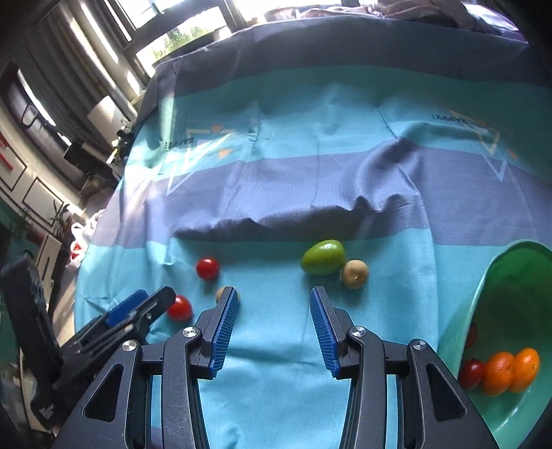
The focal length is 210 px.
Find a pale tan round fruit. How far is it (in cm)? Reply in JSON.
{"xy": [355, 271], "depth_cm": 18.1}
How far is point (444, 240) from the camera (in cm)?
18.0
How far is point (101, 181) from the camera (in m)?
1.002
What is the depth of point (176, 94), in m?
0.422
